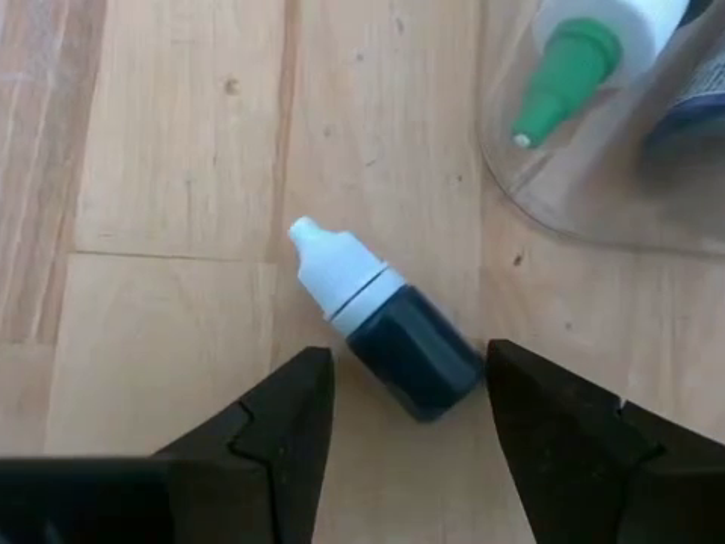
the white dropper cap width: 0.015 m
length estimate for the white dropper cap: 0.026 m
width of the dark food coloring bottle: 0.016 m
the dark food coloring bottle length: 0.050 m
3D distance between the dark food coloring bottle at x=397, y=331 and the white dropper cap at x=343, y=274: 0.016 m
